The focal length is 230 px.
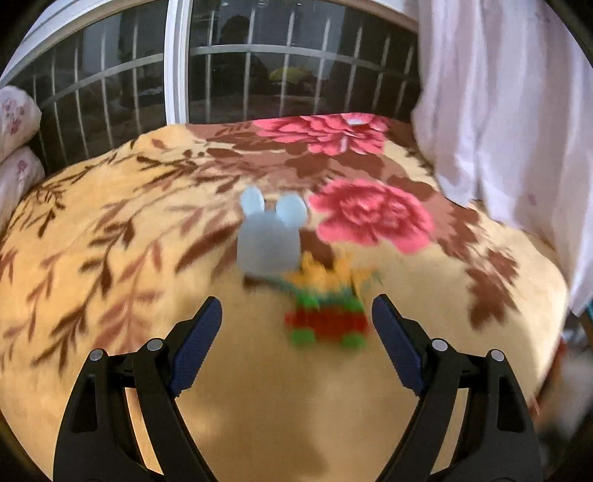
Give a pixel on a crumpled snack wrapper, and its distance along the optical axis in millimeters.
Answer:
[327, 279], 198 millimeters

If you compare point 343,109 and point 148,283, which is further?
point 343,109

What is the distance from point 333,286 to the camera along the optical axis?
7.65 inches

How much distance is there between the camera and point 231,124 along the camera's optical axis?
1.593ft

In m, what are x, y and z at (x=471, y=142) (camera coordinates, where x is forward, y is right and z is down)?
(0.343, 0.367, -0.209)

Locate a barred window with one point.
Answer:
[259, 74]

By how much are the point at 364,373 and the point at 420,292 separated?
116mm

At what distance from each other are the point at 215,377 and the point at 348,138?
52.6 centimetres

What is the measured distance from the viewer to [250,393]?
127mm

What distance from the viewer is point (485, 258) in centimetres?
26.3

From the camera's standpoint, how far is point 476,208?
391mm

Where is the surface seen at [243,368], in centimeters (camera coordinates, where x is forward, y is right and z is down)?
(14.6, -4.0, 9.4)

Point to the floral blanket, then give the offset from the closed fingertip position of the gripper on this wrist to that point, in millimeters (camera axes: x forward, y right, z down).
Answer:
[148,230], offset (97, -177, -47)

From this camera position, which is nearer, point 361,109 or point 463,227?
point 463,227

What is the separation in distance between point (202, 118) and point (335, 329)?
65.0 centimetres

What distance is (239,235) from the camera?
20.6cm

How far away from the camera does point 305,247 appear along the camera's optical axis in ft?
0.827

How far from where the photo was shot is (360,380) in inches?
5.46

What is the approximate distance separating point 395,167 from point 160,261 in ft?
1.504
